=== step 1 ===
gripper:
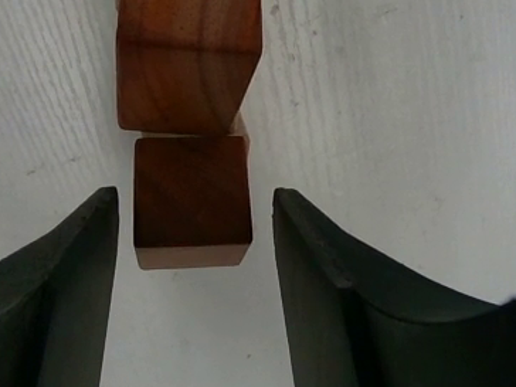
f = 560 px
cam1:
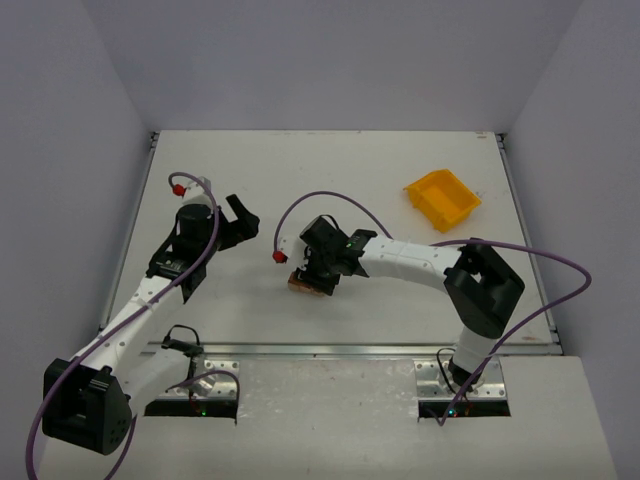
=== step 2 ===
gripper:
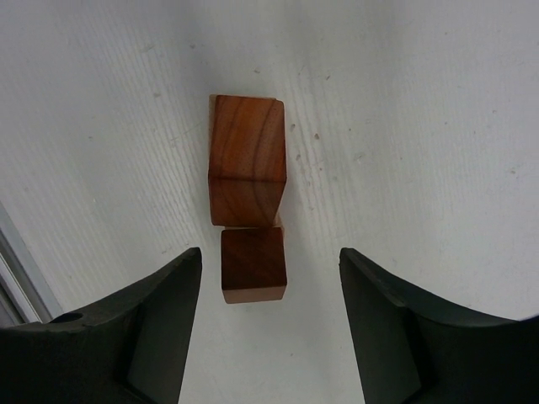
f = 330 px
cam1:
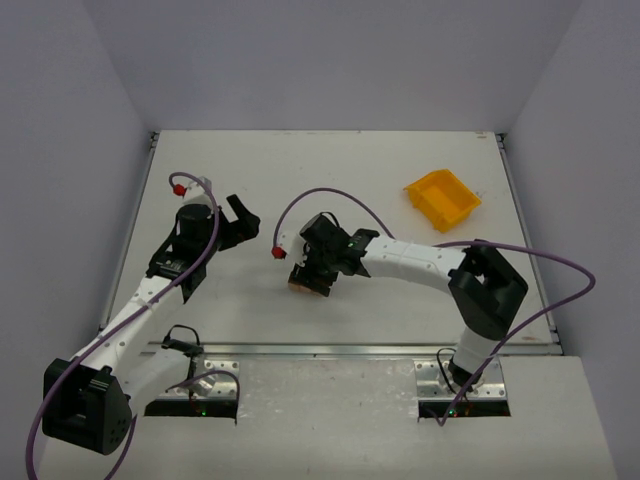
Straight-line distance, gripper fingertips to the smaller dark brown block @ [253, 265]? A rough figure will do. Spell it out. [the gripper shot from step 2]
two centimetres
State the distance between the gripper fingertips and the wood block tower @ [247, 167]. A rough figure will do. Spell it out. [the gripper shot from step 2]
four centimetres
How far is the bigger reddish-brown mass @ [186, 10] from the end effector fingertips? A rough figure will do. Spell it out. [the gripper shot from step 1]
five centimetres
